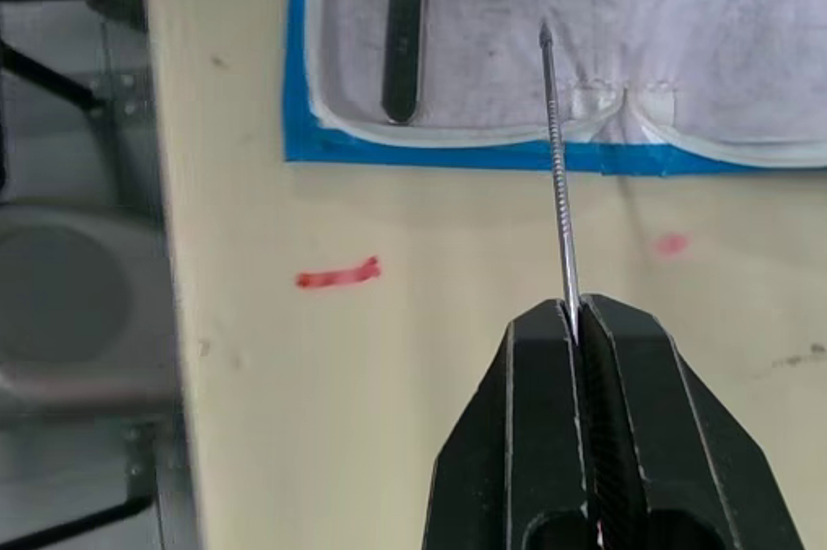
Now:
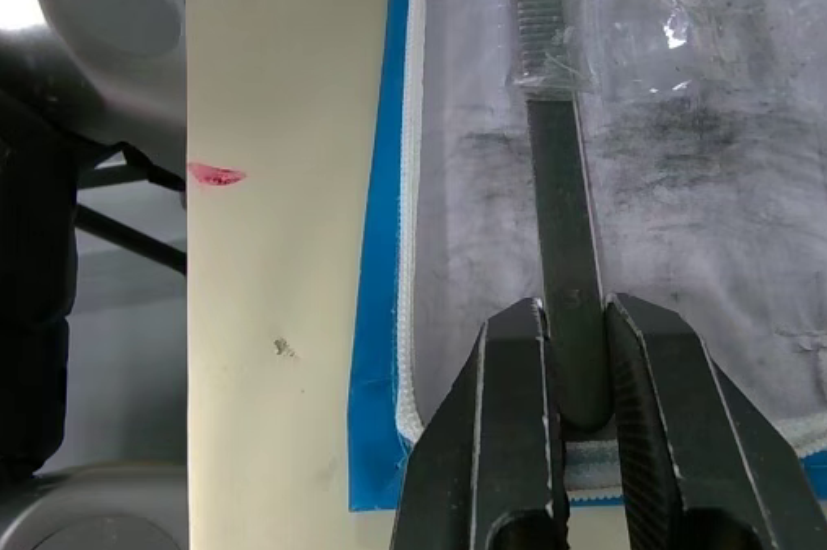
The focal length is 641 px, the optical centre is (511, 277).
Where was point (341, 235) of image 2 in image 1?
[269, 0]
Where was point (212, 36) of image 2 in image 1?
out of view
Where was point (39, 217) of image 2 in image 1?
out of view
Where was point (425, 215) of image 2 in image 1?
out of view
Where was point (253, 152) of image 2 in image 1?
out of view
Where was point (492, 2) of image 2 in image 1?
out of view
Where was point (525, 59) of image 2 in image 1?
out of view
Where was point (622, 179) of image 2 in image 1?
out of view
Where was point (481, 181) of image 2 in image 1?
out of view
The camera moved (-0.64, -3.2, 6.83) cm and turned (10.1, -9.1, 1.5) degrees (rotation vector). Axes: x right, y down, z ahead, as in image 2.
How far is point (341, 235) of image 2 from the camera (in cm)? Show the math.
In image 1: (269, 0)
Lens distortion: small
Corrected for the turn = (269, 0) rotated by (-10.1, 9.1, -1.5) degrees = (385, 139)
Disparity in y = 139 - 235 = -96 px
Pixels from centre = 139 - 277 = -138 px
Depth = (focal length * move down - pixels from centre * move ahead) / disparity = (641 * (-3.2) - (-138) * 6.83) / (-96) = (-2051.2 - (-942.54)) / (-96) = -1108.66 / (-96) = 11.5 cm
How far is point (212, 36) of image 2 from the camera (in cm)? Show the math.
In image 1: out of view, so can't triangulate
Estimated depth ~ 12.7 cm
